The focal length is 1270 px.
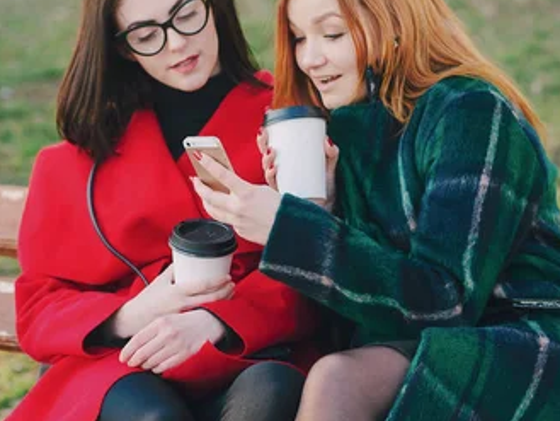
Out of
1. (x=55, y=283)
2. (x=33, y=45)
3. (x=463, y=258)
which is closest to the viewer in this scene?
(x=463, y=258)

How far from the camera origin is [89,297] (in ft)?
10.1

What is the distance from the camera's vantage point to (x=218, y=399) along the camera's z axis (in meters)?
2.87

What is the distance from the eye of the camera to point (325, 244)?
2.68 meters

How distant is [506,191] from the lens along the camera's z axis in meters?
2.70

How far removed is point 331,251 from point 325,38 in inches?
22.6

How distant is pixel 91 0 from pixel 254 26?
224 inches

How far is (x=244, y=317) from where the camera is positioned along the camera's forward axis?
2942mm

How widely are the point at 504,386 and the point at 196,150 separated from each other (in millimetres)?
811

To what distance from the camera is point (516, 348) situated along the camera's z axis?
2650 mm

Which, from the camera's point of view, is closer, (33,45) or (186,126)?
(186,126)

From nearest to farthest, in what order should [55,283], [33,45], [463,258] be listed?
[463,258] → [55,283] → [33,45]

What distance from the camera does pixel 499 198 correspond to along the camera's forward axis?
2690mm

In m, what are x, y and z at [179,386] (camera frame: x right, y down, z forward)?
(-0.23, 0.40, 2.93)

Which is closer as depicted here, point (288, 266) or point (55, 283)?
point (288, 266)

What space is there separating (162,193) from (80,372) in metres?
0.49

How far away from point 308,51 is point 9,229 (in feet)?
3.74

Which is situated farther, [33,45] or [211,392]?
[33,45]

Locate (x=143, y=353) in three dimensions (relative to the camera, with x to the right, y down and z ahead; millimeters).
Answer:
(-307, 322, 2859)

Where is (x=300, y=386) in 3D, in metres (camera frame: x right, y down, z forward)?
(0.04, 0.38, 2.77)

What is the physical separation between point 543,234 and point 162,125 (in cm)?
105

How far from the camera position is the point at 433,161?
2.79 m

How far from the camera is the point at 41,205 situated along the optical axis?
319 centimetres
